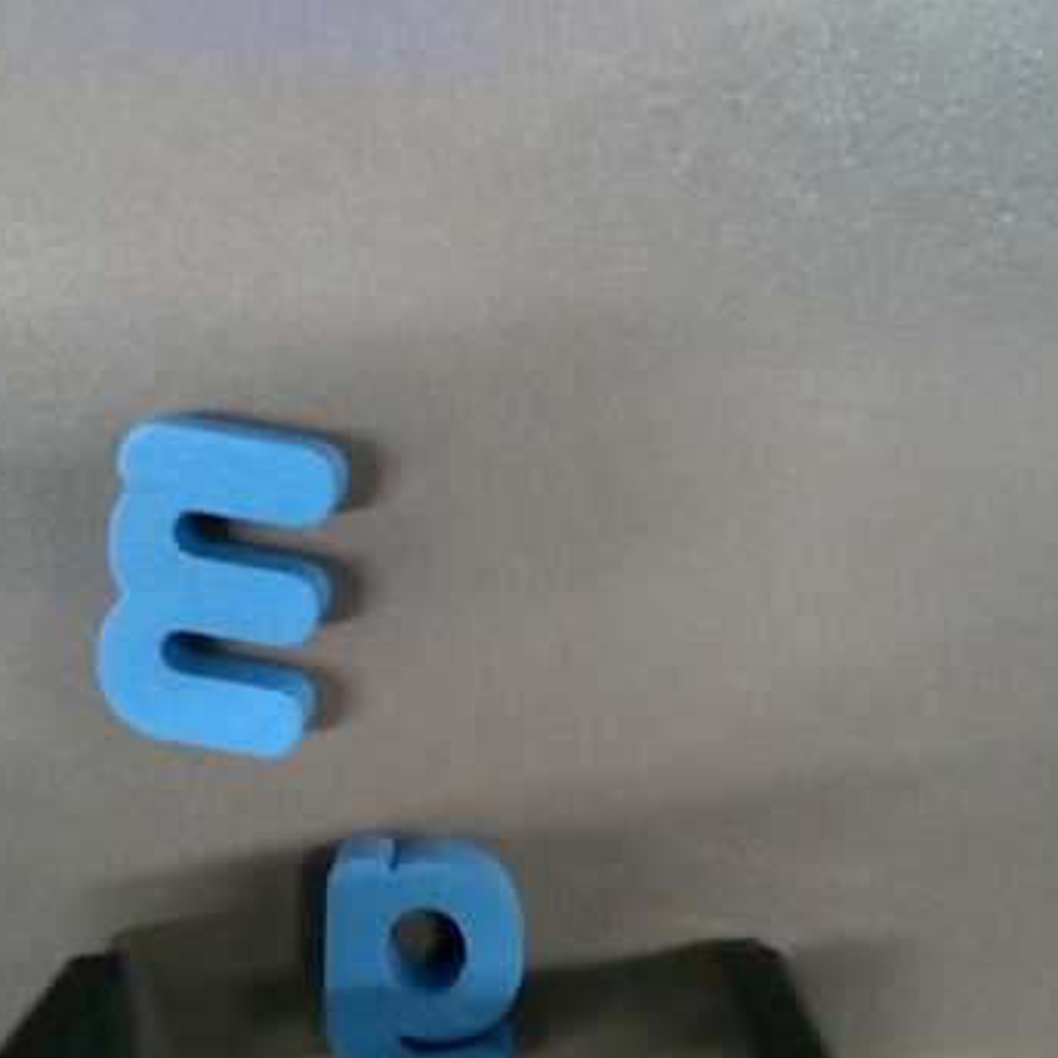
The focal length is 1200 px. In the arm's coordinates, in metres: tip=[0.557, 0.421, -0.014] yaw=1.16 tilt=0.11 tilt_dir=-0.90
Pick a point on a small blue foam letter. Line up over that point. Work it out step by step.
Small blue foam letter: at (421, 967)
Spot straight below the gripper: (428, 982)
Offset right in the image ≈ 0.000 m
Offset up in the image ≈ 0.012 m
Image right, in the arm's axes = (cos(yaw), sin(yaw)) = (cos(1.16), sin(1.16)) = (0.399, 0.917)
Image up, in the arm's axes = (-sin(yaw), cos(yaw)) = (-0.917, 0.399)
Move = offset right · image right + offset up · image up = 0.000 · (0.399, 0.917) + 0.012 · (-0.917, 0.399) = (-0.011, 0.005) m
New position = tip + move = (0.557, 0.421) + (-0.011, 0.005) = (0.546, 0.426) m
Distance to move = √((-0.011)² + 0.005²) = 0.012 m
Lined up before the move (within 0.02 m)? 0.012 < 0.02, so yes
